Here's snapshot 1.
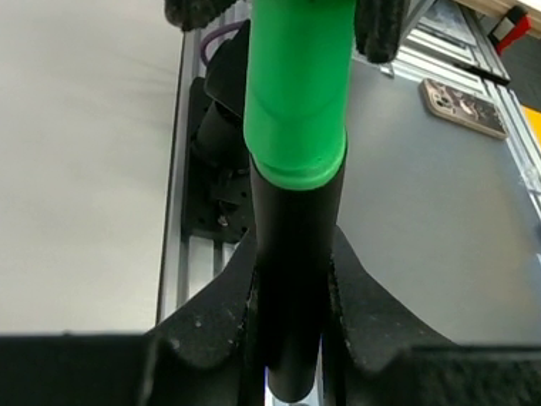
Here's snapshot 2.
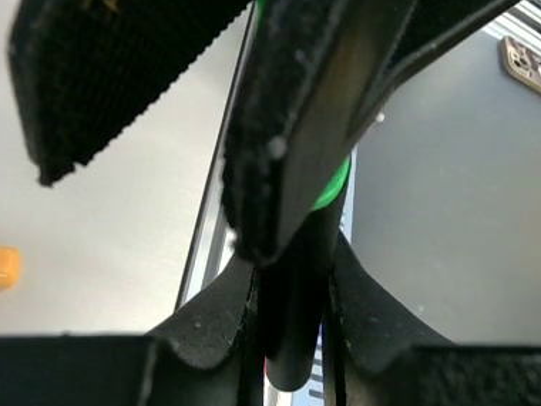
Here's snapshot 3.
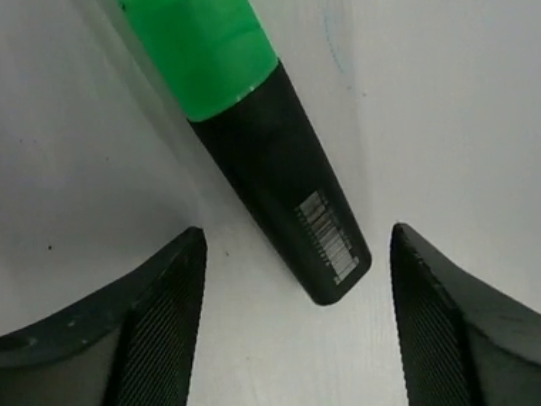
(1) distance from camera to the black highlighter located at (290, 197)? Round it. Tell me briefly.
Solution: 15 centimetres or so.
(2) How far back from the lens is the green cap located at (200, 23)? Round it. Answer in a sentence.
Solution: Its depth is about 12 centimetres.
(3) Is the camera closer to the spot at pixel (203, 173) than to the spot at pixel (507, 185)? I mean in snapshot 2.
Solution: yes
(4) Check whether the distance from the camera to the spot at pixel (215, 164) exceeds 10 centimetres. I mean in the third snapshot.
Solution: yes
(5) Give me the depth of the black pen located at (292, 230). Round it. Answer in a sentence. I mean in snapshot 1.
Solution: I'd say 10 centimetres.
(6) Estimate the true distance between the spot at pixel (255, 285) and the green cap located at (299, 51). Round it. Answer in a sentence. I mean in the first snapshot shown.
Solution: I get 5 centimetres.
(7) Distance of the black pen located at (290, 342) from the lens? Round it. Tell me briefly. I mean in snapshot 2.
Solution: Estimated at 13 centimetres.
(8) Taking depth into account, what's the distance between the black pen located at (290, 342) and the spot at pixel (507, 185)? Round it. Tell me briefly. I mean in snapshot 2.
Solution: 56 centimetres or so.
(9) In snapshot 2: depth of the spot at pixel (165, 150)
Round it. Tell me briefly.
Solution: Depth: 43 centimetres.
